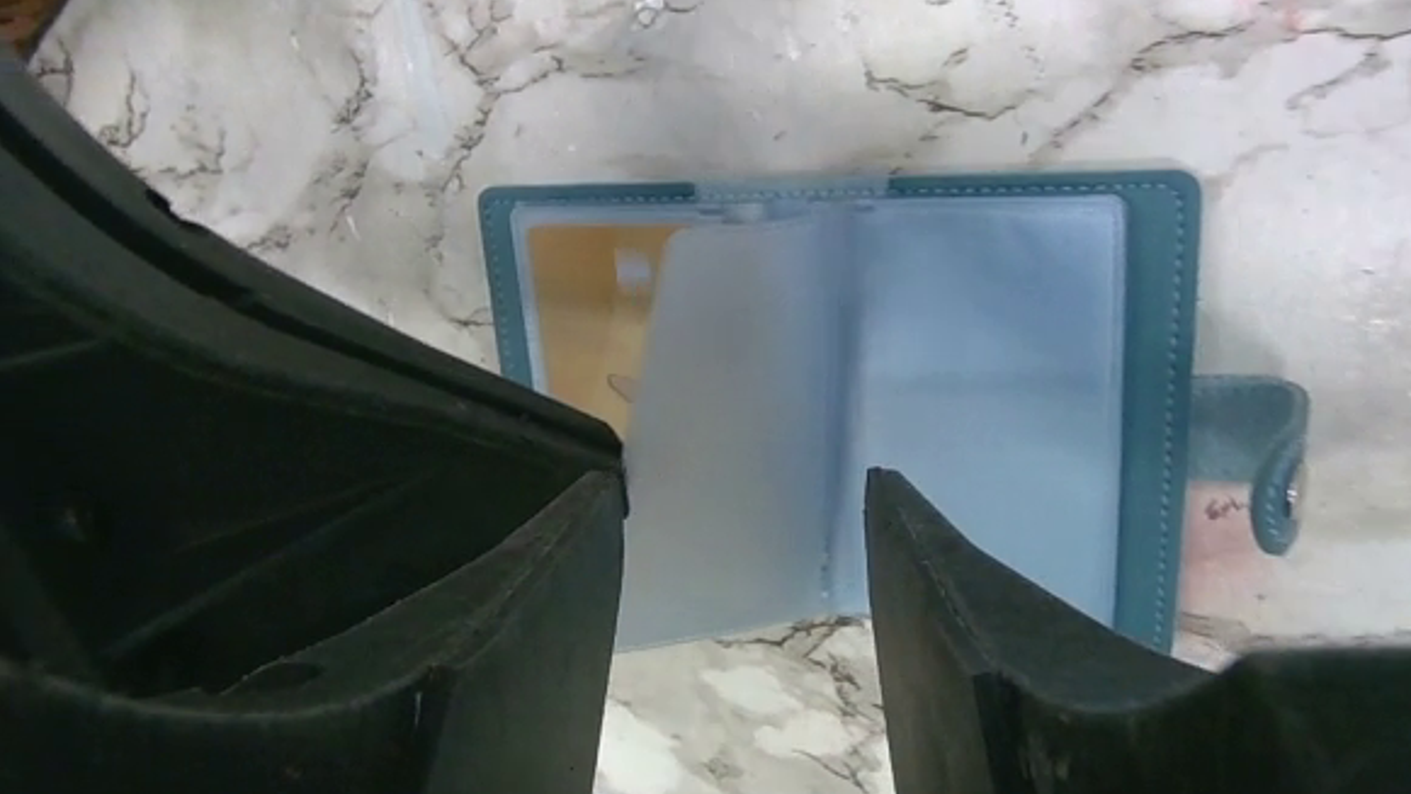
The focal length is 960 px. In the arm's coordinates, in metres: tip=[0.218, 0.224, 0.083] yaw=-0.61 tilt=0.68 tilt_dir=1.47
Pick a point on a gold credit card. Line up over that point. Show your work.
Gold credit card: pixel (591, 273)
Where the gripper would land: (854, 386)
Gap right in the image ≈ -0.060 m
Gap up in the image ≈ 0.021 m
Image right, in the arm's axes = (cos(yaw), sin(yaw)) = (cos(-0.61), sin(-0.61)) = (0.820, -0.573)
Image up, in the arm's axes = (-sin(yaw), cos(yaw)) = (0.573, 0.820)
Move = gap right × image right + gap up × image up = -0.060 × (0.820, -0.573) + 0.021 × (0.573, 0.820) = (-0.037, 0.052) m
New position = tip + move = (0.218, 0.224) + (-0.037, 0.052) = (0.181, 0.276) m
Length of the move = √((-0.037)² + 0.052²) = 0.064 m
Lined up before the move (within 0.02 m)? 0.064 ≥ 0.02, so no
